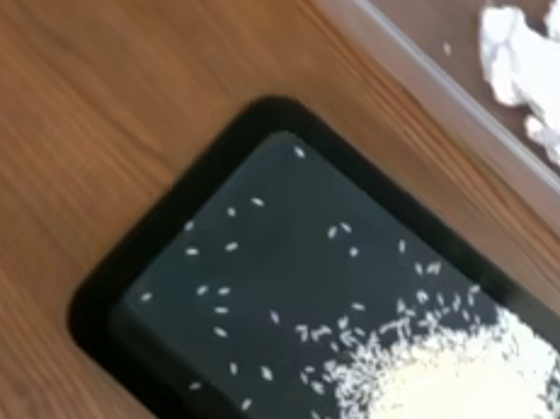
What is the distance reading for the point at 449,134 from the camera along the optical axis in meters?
0.49

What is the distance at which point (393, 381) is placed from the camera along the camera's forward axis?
46.3 cm

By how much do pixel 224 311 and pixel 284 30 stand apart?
186mm

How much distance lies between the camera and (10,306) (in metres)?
0.51

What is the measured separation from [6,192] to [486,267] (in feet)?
0.99

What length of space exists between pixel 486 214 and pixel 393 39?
0.13m

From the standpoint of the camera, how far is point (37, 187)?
524 mm

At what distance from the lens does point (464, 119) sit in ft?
1.41

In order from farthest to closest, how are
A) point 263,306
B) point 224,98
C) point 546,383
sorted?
point 224,98 > point 263,306 > point 546,383

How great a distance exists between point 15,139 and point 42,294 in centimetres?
10.2

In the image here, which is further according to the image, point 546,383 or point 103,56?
point 103,56

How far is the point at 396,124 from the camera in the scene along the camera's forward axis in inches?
19.69

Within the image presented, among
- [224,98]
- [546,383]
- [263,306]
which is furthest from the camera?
[224,98]

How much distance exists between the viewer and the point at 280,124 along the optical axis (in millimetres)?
505

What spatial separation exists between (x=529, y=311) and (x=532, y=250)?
38mm

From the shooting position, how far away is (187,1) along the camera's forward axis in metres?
0.54

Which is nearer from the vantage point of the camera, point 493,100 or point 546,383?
point 546,383

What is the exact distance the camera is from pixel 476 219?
48.0 centimetres

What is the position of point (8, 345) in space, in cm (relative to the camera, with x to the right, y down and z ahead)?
(-16.1, 8.3, 50.5)

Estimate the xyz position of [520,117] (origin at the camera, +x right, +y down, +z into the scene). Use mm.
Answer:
(150, -58, 478)

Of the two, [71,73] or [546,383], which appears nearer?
[546,383]

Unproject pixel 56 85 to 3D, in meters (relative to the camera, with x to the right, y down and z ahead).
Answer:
(-0.139, -0.079, 0.537)

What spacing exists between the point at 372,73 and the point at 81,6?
0.20 m
